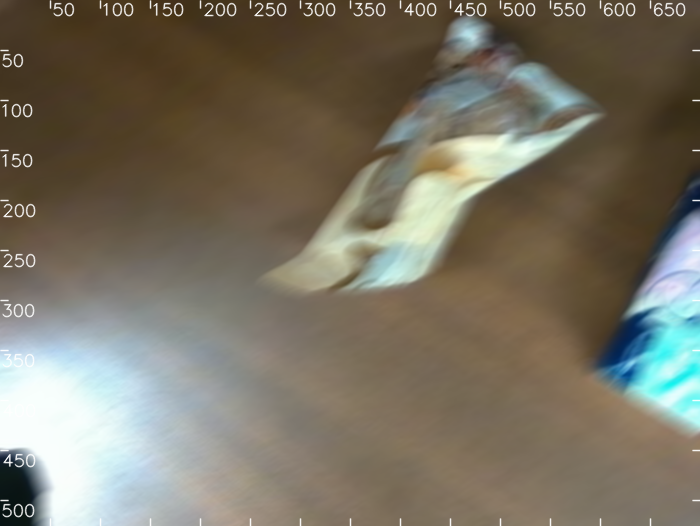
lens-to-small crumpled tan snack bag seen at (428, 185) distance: 32.2 cm
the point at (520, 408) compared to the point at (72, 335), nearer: the point at (520, 408)
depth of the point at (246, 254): 44.5 cm
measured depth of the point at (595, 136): 39.5 cm
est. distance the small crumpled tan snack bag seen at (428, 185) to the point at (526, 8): 18.3 cm
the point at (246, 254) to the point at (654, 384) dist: 28.0 cm
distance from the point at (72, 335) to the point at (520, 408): 33.1 cm
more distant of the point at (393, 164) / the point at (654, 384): the point at (393, 164)
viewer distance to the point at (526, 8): 41.6 cm
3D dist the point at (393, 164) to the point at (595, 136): 13.7 cm
